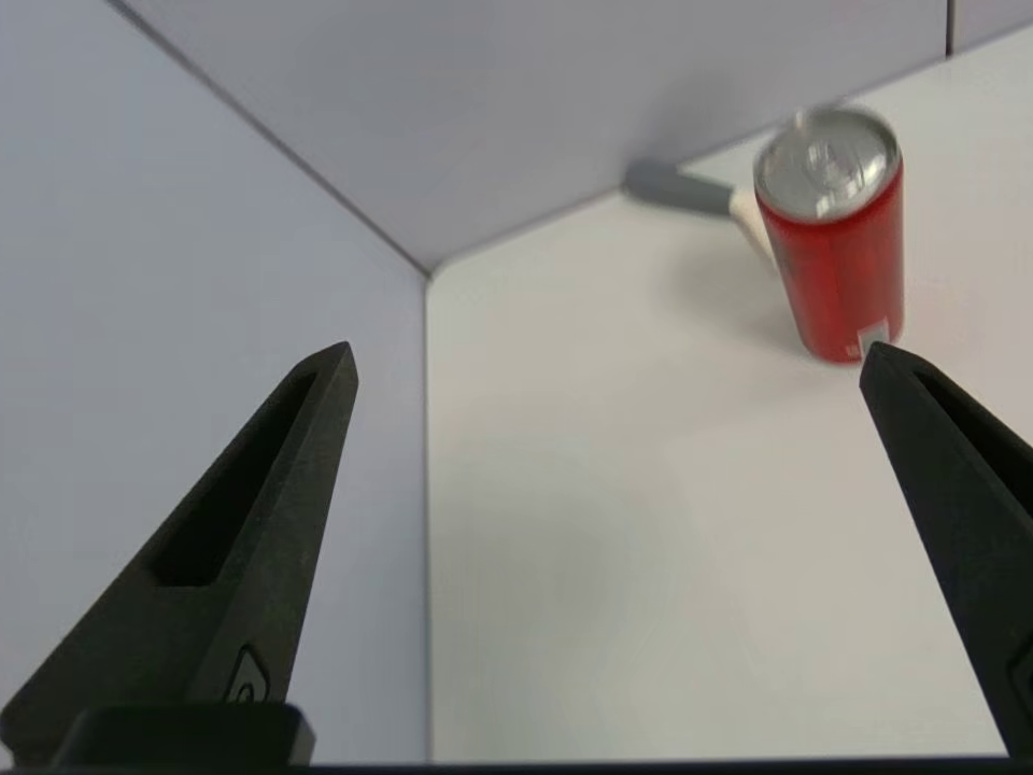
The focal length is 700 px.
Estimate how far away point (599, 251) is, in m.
0.516
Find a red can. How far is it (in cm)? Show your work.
Pixel: (830, 165)
Opposite edges: (770, 235), (902, 234)
Apparent size = sqrt((902 - 770)^2 + (235 - 234)^2) = 132 px
True size: about 5.8 cm
Distance = focal length * true size / apparent size = 700 * 5.8 / 132 = 30.8 cm
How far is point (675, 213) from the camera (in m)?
0.498
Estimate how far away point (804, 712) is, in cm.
34.2
